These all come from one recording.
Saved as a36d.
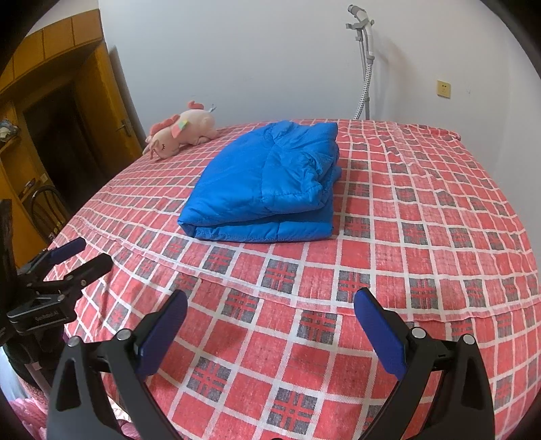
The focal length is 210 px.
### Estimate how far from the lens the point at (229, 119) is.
~122.1 centimeters

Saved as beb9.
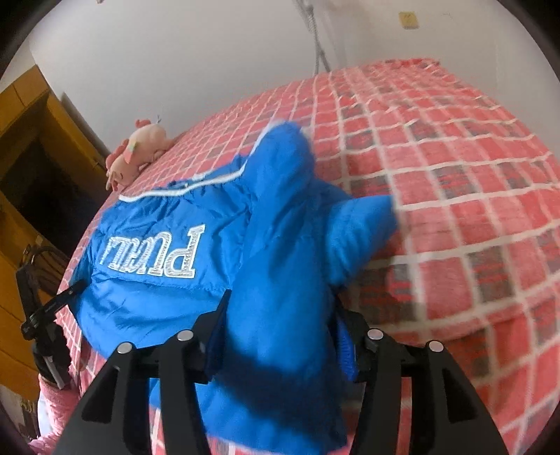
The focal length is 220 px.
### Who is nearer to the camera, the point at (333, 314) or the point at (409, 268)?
The point at (333, 314)

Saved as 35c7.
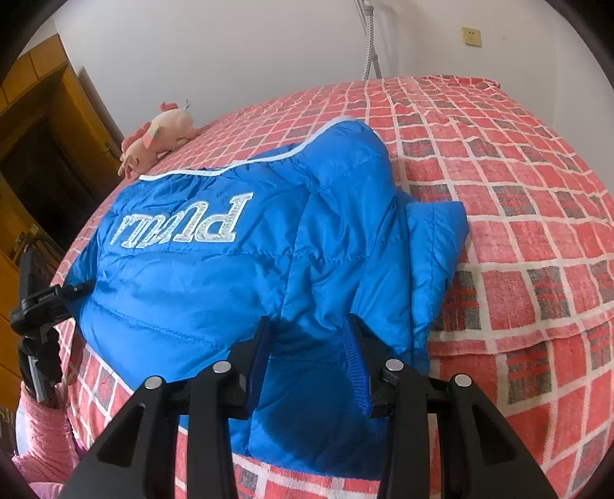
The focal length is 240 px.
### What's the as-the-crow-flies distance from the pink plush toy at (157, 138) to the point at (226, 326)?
~76.9 centimeters

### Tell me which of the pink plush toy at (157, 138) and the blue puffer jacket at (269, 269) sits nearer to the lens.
The blue puffer jacket

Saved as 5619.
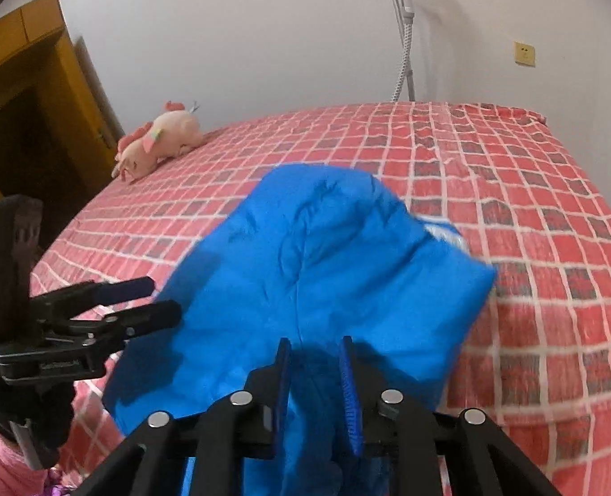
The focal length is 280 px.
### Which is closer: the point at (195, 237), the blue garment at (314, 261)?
The blue garment at (314, 261)

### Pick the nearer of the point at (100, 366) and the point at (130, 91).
The point at (100, 366)

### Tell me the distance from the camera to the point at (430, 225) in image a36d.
~26.0 centimeters

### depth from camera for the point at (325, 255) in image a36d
~27.1 centimeters

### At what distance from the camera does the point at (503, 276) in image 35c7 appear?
~12.4 centimeters

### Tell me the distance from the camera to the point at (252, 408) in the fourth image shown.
~6.7 centimeters

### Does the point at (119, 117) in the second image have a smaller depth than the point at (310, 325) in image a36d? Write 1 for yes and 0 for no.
0

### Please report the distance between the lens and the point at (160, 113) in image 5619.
~133.9 centimeters

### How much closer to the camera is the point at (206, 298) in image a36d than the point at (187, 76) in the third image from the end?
59.9 centimeters

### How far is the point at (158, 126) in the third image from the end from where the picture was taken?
~64.1 centimeters

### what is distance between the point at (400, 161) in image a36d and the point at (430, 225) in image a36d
~21.8 centimeters

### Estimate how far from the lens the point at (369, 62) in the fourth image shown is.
~87.0 centimeters

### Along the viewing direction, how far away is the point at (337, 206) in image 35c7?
~14.8 centimeters

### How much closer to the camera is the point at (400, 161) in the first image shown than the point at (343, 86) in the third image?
13.1 centimeters

